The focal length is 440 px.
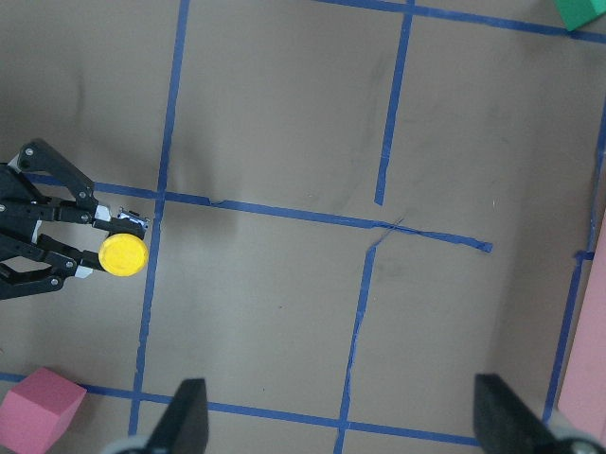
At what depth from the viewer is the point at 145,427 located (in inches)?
20.30

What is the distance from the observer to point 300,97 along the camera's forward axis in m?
0.48

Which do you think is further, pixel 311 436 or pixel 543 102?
pixel 311 436

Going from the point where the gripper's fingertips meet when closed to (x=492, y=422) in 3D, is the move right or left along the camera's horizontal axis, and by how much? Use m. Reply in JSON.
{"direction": "right", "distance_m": 0.044}

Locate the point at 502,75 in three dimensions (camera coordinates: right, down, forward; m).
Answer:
(0.217, -0.169, 0.481)

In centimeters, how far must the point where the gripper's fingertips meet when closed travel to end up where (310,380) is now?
37.0

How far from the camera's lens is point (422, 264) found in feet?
1.64

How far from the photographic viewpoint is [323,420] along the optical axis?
51.4cm

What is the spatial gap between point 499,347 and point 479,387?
414 millimetres

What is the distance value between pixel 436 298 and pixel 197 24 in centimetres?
40.5

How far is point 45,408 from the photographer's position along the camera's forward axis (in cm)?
45.6

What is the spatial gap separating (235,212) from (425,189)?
0.705ft

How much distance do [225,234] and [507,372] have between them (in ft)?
1.19

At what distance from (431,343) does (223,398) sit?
0.25 meters

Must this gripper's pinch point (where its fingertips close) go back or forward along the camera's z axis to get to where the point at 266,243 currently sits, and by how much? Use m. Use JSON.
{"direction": "forward", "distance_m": 0.337}

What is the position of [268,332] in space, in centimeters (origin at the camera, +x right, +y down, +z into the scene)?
(-4.1, 12.0, 50.6)

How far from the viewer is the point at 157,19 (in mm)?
476

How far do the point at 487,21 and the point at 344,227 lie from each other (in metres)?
0.27

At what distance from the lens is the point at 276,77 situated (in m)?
0.48

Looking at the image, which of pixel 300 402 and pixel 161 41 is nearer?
pixel 161 41

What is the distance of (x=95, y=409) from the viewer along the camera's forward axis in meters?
0.51

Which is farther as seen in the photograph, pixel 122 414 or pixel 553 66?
pixel 122 414

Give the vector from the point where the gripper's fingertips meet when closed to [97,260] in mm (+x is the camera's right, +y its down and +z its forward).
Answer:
(-184, -31, 204)

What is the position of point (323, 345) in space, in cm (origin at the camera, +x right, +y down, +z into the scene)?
(2.2, 13.5, 50.7)

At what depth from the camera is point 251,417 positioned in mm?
514
